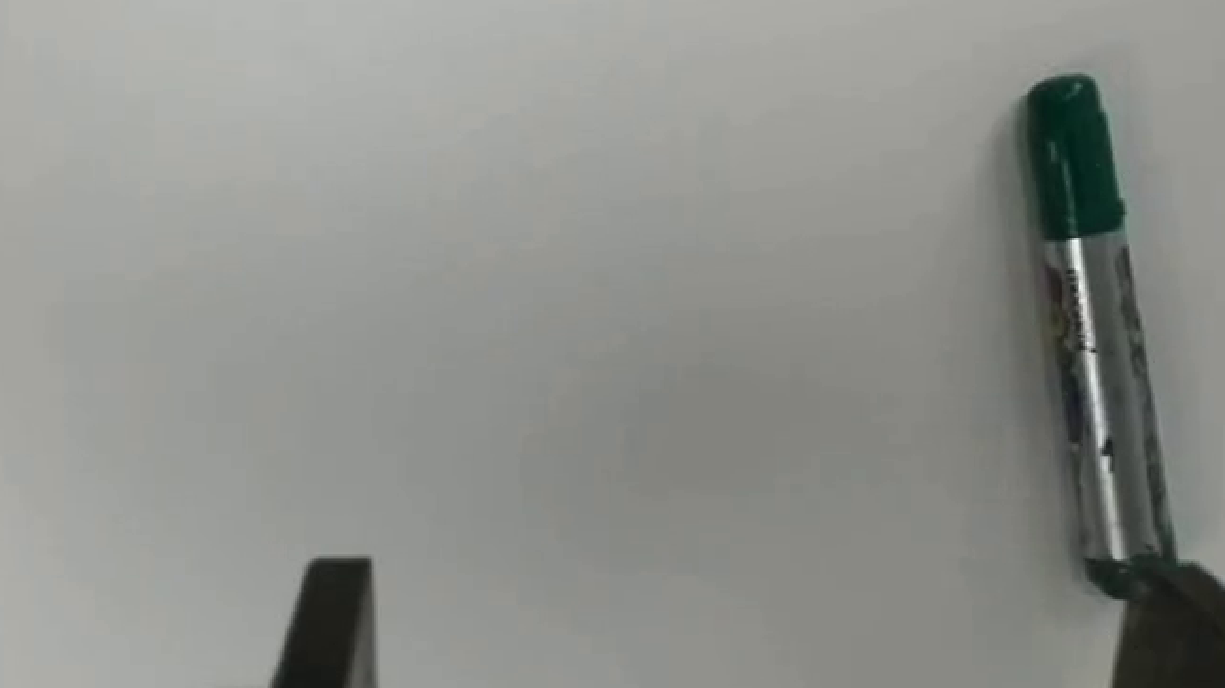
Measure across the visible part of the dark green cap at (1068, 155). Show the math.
Real span ≈ 3.4 cm
Endpoints: (1053, 79), (1085, 234)
Span in the image = √((1085 - 1053)² + (234 - 79)²) = 158 px
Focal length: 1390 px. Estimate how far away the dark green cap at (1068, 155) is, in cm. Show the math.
Distance = focal length · real span / span in the image = 1390 · 3.4 / 158 = 29.9 cm
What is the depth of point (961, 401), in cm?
32.8
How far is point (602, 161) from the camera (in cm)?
32.0
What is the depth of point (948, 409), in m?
0.329
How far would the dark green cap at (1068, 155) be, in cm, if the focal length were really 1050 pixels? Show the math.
Distance = focal length · real span / span in the image = 1050 · 3.4 / 158 = 22.6 cm
